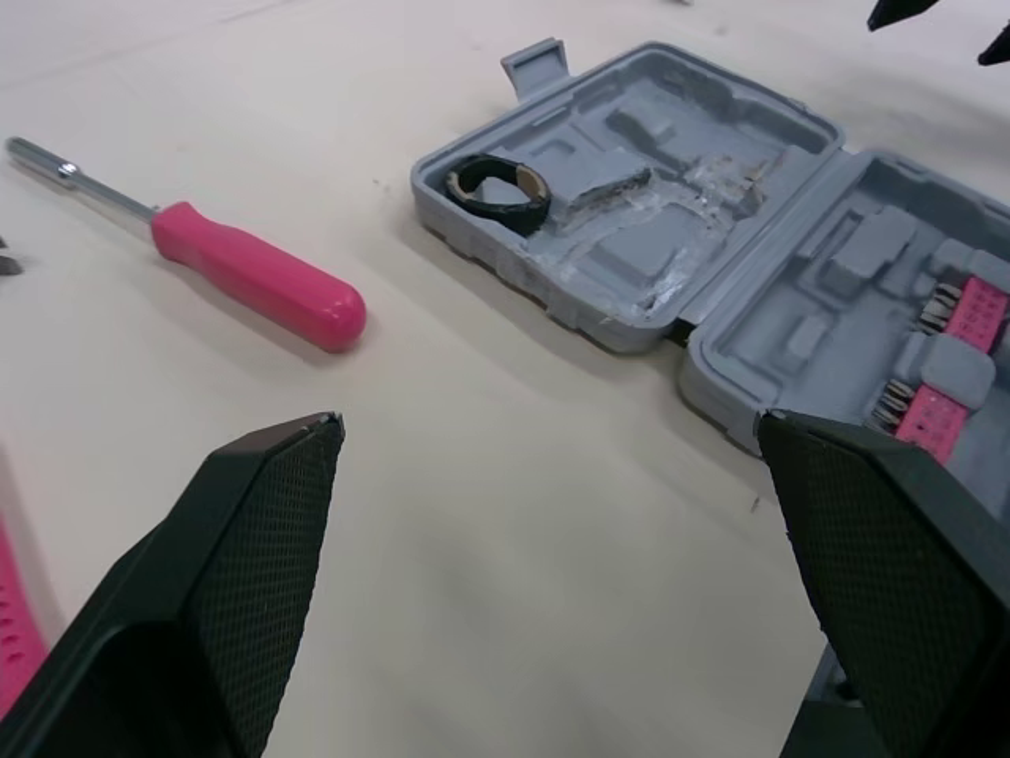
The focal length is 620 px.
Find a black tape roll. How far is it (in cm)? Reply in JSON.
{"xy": [524, 217], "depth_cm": 24.5}
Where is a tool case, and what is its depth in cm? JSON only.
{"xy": [714, 225], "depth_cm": 27.2}
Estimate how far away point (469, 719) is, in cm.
15.1
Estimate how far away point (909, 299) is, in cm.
25.1
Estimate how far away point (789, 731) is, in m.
0.157
